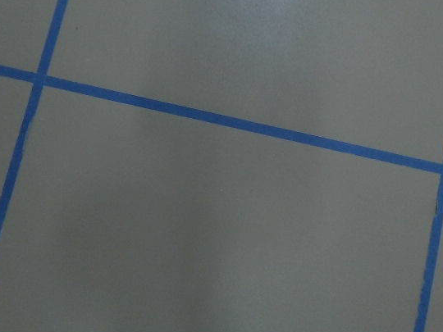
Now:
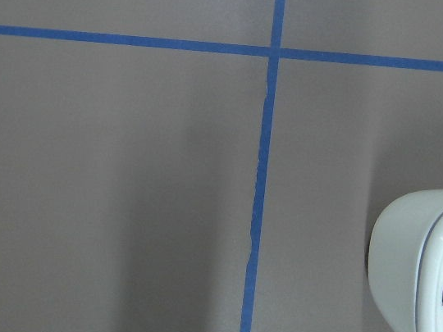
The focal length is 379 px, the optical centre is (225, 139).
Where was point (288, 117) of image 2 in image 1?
out of view
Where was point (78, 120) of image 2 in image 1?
[235, 217]
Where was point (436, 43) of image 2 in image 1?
out of view
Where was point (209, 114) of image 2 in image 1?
[376, 227]
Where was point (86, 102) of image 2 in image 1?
[245, 198]
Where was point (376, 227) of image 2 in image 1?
out of view
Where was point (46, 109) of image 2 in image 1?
[200, 201]
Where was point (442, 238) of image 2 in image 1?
out of view
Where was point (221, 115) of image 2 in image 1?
[388, 230]
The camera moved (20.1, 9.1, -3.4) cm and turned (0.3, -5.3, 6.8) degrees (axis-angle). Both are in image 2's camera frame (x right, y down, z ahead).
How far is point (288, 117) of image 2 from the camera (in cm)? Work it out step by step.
Same point in image 1: out of view, so can't triangulate
Depth by eye: about 37.1 cm
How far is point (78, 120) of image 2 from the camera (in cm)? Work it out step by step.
Same point in image 1: (235, 217)
Lens distortion: small
Without the rotation = (235, 217) rotated by (-0.3, 5.3, -6.8) degrees = (280, 216)
Shift in x = 280 - 78 = 202 px
Pixels from centre = 280 - 225 = 55 px
Depth = (focal length * move right - pixels from centre * move ahead) / shift = (379 * 20.1 - 55 * (-3.4)) / 202 = (7617.9 - (-187)) / 202 = 7804.9 / 202 = 38.6 cm
